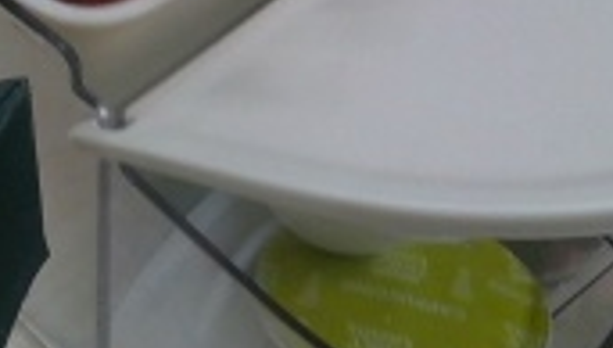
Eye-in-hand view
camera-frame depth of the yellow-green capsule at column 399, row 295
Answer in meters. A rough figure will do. 0.15m
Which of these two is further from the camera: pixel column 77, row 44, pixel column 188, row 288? pixel column 188, row 288
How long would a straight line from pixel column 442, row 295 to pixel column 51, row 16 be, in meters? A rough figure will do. 0.09m
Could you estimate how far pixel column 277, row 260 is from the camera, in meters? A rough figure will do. 0.15m
